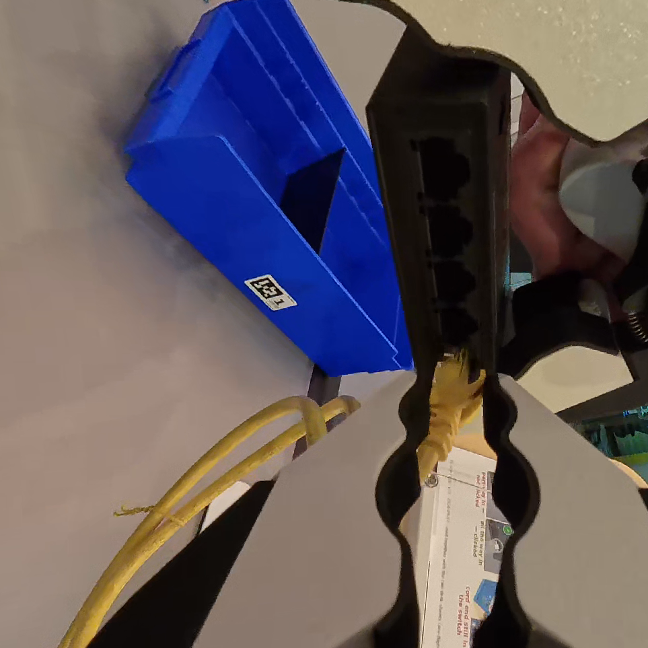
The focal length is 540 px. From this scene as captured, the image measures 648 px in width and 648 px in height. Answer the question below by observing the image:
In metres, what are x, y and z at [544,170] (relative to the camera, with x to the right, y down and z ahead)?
(0.067, -0.045, 0.165)

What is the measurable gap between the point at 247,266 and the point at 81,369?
168mm

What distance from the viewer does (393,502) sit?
0.314 feet

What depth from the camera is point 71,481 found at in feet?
1.201

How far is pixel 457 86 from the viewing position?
0.363 ft

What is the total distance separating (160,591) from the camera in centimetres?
7.6

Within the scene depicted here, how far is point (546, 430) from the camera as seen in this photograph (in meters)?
0.099

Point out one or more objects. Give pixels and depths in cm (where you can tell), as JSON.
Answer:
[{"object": "switch", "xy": [439, 219], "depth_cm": 12.4}, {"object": "yellow ethernet cord", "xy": [447, 408]}, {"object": "printed sheet", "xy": [457, 590], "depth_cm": 33.0}, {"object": "blue bin", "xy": [254, 212], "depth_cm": 46.1}]

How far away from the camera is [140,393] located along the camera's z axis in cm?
42.7

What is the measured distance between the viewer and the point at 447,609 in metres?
0.320

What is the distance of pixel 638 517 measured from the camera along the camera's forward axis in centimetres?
7.4

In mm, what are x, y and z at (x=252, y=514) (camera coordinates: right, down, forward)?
(-11, 31, 88)
